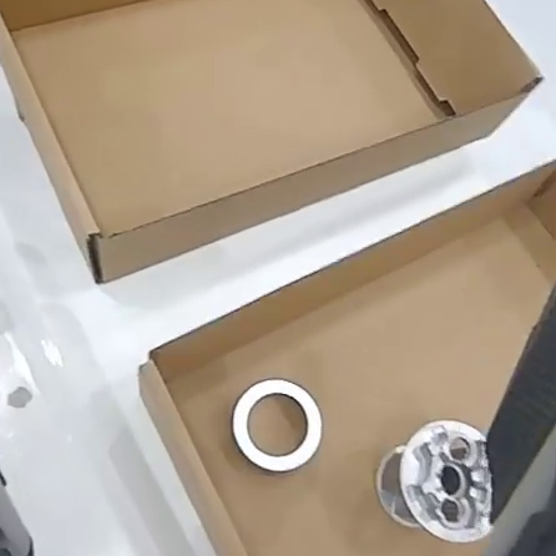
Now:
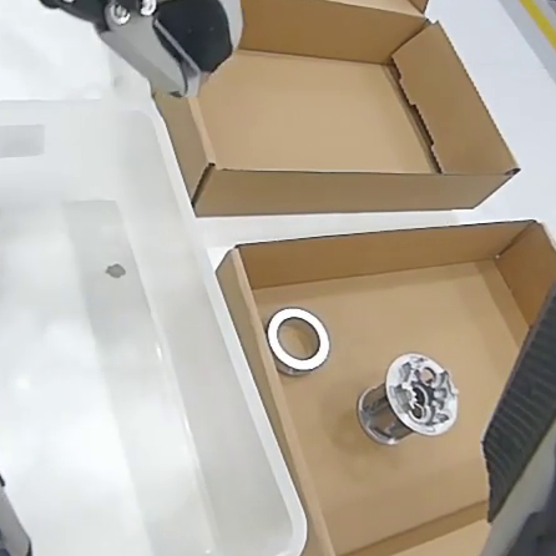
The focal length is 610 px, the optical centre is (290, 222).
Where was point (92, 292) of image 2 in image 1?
out of view
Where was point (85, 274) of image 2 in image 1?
out of view
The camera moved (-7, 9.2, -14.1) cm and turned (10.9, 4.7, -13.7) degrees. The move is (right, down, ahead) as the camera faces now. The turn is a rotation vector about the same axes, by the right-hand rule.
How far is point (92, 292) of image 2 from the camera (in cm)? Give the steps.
In image 1: out of view, so can't triangulate
Depth by eye ≈ 40.2 cm
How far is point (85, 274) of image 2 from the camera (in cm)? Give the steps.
In image 1: out of view, so can't triangulate
Depth by eye ≈ 40.5 cm
